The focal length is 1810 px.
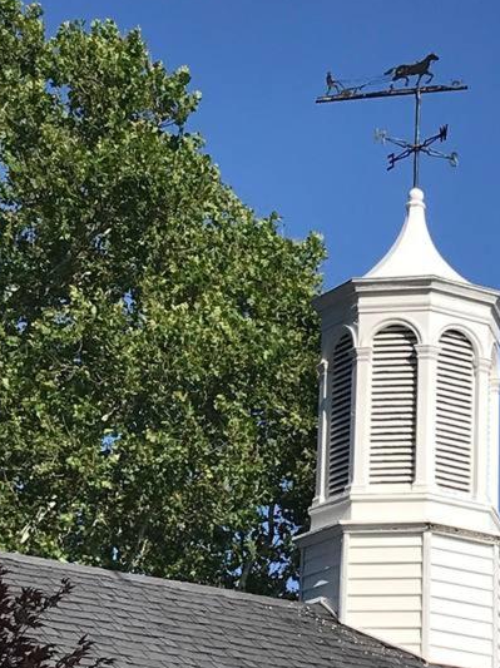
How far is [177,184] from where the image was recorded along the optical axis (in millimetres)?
27677

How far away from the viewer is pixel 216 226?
2947 cm

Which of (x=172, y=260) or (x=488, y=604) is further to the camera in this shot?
(x=172, y=260)

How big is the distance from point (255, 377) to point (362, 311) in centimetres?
780

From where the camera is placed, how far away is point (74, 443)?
25409 millimetres

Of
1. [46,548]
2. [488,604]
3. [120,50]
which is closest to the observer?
[488,604]

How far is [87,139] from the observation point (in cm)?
2917

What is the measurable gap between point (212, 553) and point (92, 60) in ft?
26.5

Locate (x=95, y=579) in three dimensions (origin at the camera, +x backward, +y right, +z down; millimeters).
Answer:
(-16309, -1387, 2210)

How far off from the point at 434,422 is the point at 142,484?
798 cm

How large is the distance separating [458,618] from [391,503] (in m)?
1.35

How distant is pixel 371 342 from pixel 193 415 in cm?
738

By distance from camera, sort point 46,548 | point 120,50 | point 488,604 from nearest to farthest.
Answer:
point 488,604 < point 46,548 < point 120,50

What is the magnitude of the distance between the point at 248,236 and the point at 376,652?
13.0 meters

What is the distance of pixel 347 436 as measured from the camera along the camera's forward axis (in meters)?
19.5

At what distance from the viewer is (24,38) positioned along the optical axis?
97.5 ft

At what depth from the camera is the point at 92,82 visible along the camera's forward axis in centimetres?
2909

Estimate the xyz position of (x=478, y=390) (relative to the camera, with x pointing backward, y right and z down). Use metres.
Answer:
(-19.53, 2.46, 0.61)

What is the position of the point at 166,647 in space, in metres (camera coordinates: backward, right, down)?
(-15.34, -0.71, 2.65)

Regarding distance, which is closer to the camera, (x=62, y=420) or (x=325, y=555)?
(x=325, y=555)

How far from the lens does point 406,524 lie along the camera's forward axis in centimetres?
1846

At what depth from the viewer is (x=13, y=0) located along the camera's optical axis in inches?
1170
